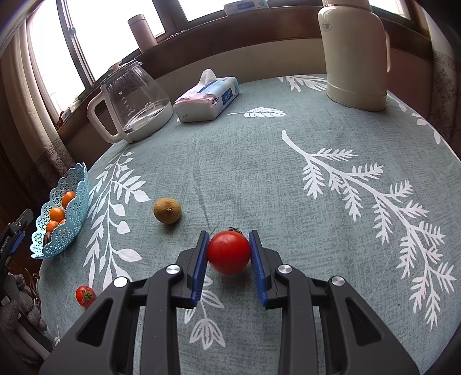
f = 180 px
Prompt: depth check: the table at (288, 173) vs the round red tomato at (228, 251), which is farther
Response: the table

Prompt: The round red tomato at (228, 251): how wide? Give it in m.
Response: 0.029 metres

